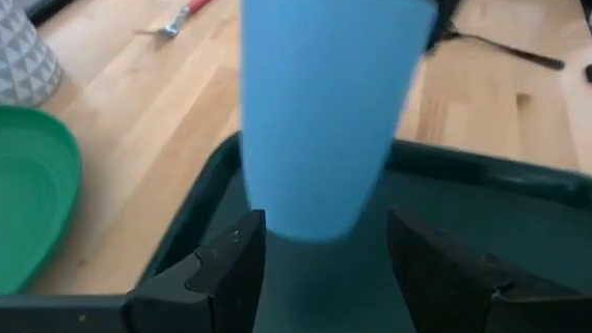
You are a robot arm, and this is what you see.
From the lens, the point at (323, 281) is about 24.4 centimeters away.
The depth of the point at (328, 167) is 13.9 centimeters.
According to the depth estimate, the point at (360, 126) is 13.2 centimeters from the camera.
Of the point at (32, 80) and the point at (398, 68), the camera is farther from the point at (32, 80).
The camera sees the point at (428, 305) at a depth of 8.0 centimeters.
